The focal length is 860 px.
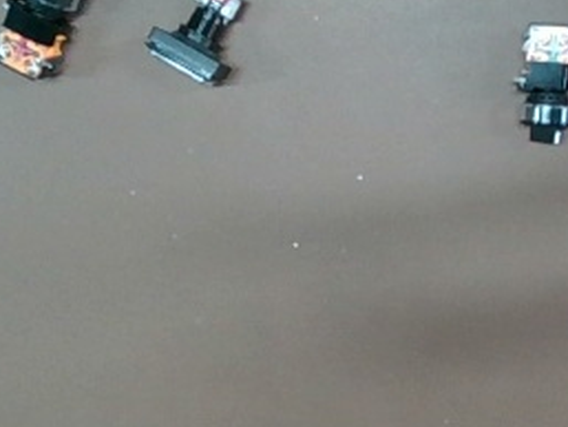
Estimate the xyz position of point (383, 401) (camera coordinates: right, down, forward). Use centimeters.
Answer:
(7.4, 13.8, 62.7)

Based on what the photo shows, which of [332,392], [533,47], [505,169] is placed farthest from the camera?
[332,392]

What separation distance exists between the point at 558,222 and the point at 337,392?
0.669ft

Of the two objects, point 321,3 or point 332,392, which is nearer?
point 321,3

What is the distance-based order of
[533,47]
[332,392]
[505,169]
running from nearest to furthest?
[533,47] → [505,169] → [332,392]

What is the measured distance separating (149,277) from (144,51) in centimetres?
16.1

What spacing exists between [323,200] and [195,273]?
0.358 feet

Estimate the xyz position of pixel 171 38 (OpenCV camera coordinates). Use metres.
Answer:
(-0.071, -0.114, 0.577)

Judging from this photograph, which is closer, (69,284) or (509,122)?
(509,122)

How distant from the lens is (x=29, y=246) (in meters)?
0.660

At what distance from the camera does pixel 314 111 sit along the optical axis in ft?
1.946

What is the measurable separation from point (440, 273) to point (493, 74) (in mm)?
144

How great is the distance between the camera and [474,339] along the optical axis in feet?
1.976

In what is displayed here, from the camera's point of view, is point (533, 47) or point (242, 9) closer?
point (533, 47)

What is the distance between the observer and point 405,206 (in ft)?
1.946

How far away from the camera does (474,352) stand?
604mm

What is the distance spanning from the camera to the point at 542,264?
580 mm

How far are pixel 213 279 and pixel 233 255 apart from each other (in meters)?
0.024

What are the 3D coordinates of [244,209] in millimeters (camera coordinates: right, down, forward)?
(-26, -3, 619)

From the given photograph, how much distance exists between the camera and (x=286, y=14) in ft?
1.915

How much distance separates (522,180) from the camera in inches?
22.50

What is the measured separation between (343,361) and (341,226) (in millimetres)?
101

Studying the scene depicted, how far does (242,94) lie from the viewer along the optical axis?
23.69 inches
